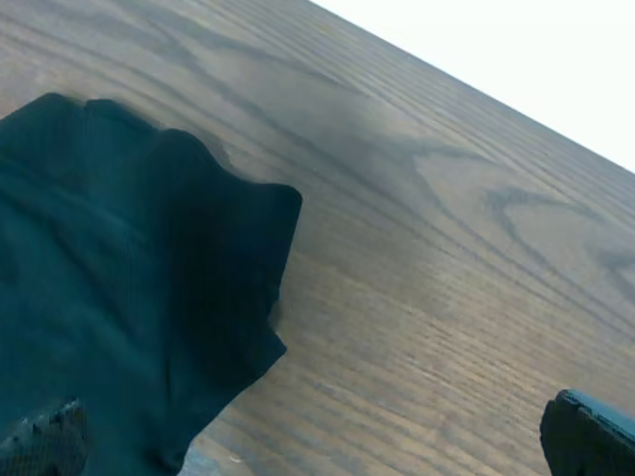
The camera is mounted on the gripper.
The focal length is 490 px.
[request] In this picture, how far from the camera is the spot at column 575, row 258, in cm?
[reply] The spot at column 575, row 258 sits about 39.2 cm away.
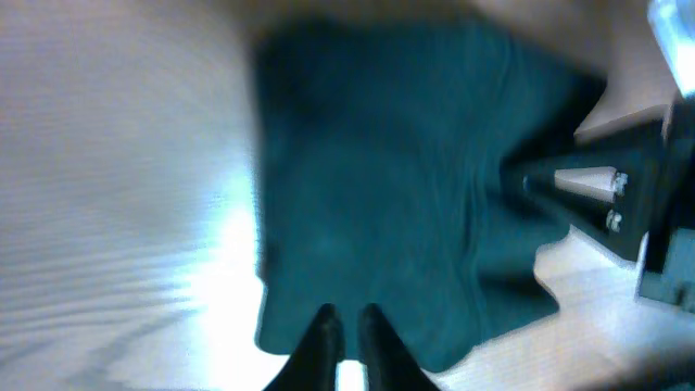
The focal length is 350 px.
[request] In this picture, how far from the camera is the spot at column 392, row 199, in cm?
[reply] The spot at column 392, row 199 sits about 23.7 cm away.
